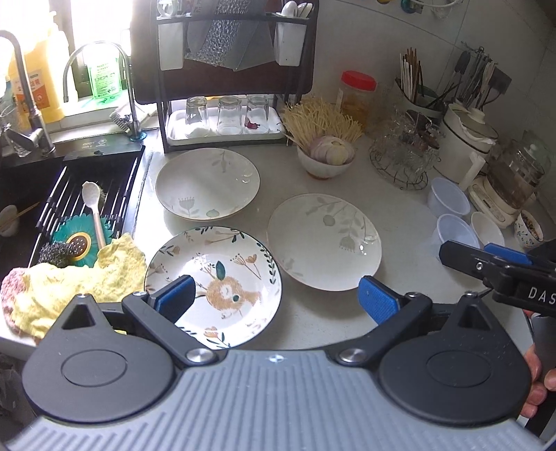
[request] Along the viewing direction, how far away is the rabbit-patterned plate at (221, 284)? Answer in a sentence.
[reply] Measured from the camera, the rabbit-patterned plate at (221, 284) is 13.8 in away.
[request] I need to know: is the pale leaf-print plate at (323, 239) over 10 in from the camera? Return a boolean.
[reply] true
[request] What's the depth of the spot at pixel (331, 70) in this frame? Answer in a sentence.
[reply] The depth of the spot at pixel (331, 70) is 23.9 in.
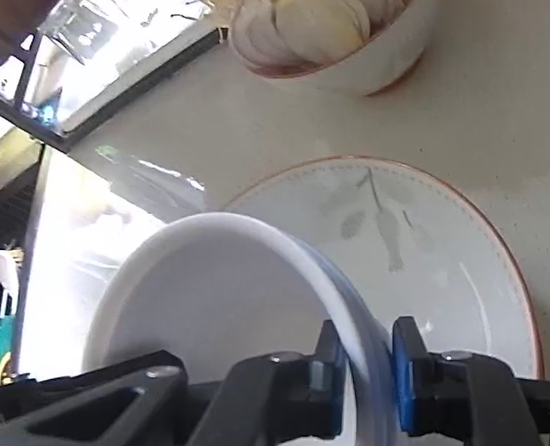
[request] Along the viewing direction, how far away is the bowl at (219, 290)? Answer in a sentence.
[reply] Measured from the camera, the bowl at (219, 290) is 7.4 in away.
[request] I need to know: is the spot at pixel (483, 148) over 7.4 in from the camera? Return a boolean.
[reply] true
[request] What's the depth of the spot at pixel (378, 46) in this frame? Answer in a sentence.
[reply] The depth of the spot at pixel (378, 46) is 9.5 in.
